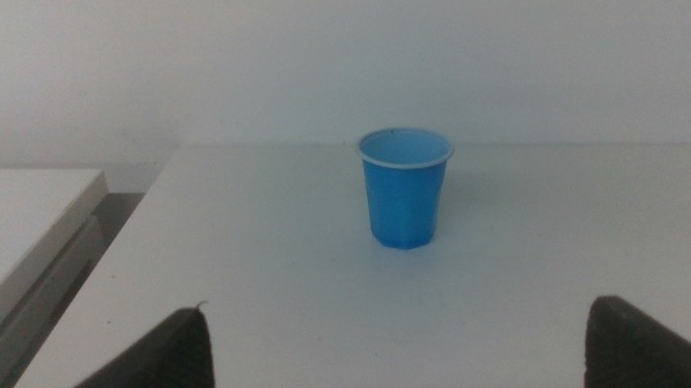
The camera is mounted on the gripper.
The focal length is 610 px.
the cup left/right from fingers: 1.5 cm to the right
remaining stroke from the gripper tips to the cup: 30.0 cm
